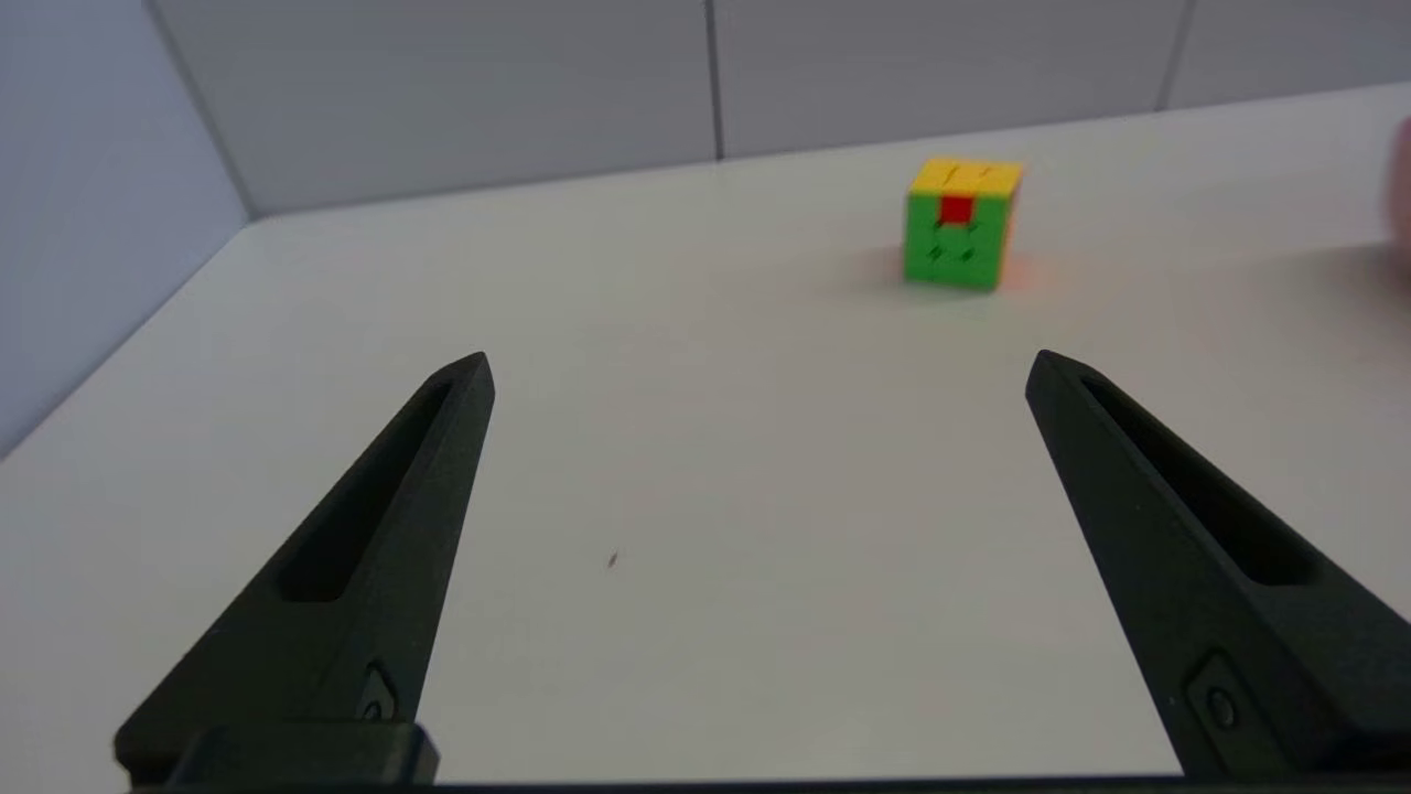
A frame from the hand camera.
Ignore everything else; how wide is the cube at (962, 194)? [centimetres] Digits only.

5.5

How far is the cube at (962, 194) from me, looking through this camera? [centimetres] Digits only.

38.6

